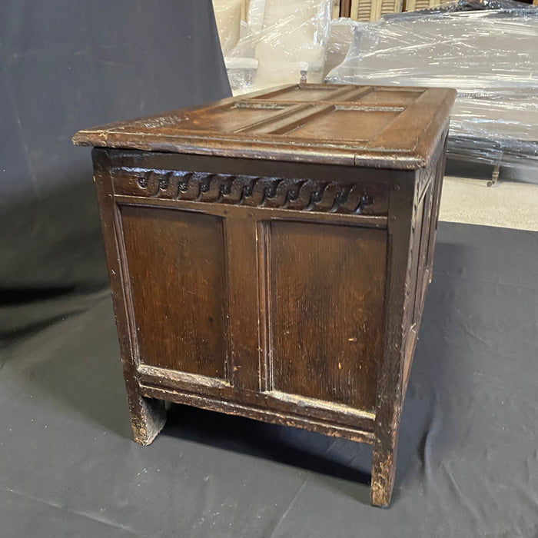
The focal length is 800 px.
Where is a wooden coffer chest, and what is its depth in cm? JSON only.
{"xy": [273, 256], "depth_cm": 147.0}
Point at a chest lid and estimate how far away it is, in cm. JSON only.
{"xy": [297, 127], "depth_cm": 155.0}
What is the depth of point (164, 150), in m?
1.426
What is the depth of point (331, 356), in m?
1.506
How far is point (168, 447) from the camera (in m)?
1.706
